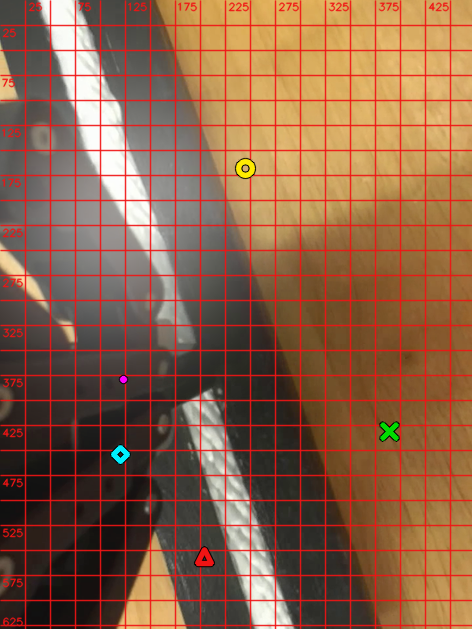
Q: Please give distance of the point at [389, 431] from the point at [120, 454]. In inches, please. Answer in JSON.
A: {"answer_in": 5.7}
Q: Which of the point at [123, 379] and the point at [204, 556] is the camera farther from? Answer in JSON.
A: {"answer": "point at [204, 556]"}
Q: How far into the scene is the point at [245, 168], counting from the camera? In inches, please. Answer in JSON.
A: {"answer_in": 8.9}
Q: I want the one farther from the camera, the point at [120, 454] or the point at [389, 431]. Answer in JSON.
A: {"answer": "point at [389, 431]"}
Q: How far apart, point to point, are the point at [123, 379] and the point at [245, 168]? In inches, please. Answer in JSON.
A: {"answer_in": 6.0}
